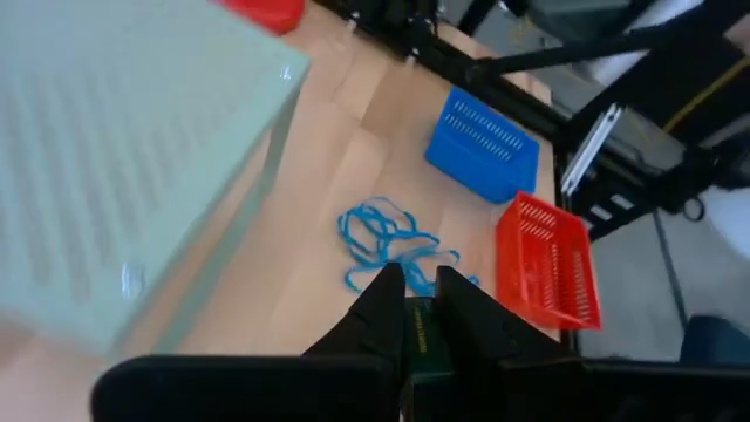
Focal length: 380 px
breadth of the red basket @ (545, 274) = 0.118 m
the red basket @ (545, 274) or the pale green perforated stand in front = the pale green perforated stand
